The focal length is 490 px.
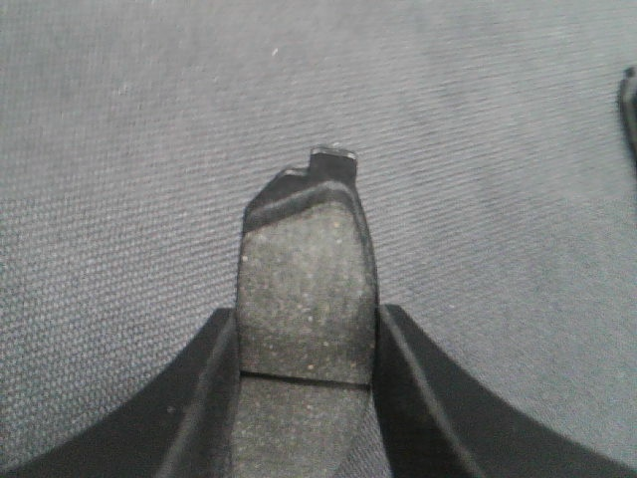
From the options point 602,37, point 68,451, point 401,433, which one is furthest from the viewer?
point 602,37

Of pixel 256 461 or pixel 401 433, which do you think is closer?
pixel 401 433

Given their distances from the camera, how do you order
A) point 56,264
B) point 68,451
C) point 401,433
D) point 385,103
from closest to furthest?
point 68,451 < point 401,433 < point 56,264 < point 385,103

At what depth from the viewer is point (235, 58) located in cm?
18.2

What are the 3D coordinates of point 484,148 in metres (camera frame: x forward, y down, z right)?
(0.222, -0.033, 0.080)

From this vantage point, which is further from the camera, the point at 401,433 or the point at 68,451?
the point at 401,433

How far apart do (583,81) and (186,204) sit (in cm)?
21.4

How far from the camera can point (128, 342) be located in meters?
0.157

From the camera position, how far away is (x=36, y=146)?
15.3cm

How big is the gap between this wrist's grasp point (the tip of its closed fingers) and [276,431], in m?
0.023

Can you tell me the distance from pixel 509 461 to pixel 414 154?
0.523 ft

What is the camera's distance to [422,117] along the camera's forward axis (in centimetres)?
21.1

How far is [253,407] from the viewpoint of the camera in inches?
4.69

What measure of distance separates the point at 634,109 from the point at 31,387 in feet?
0.948

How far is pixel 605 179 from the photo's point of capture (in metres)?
0.251

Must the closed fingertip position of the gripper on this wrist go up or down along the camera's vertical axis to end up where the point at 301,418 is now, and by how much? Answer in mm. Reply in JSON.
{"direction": "down", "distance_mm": 18}

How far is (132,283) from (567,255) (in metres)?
0.195

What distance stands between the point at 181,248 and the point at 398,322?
0.287 feet

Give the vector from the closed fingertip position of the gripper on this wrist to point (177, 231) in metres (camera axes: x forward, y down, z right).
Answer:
(0.045, -0.027, -0.044)

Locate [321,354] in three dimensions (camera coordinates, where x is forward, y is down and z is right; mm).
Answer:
(112, 30, 3)

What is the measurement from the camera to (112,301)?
0.156 meters

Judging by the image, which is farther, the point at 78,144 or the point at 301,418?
the point at 78,144

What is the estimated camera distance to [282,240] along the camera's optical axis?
0.346 feet

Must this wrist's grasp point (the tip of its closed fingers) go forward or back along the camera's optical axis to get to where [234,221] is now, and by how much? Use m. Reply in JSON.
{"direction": "forward", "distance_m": 0.052}

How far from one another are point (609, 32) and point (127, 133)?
0.258 metres

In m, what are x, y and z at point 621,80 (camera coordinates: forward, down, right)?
(0.266, -0.077, 0.170)

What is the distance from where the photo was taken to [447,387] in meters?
0.080
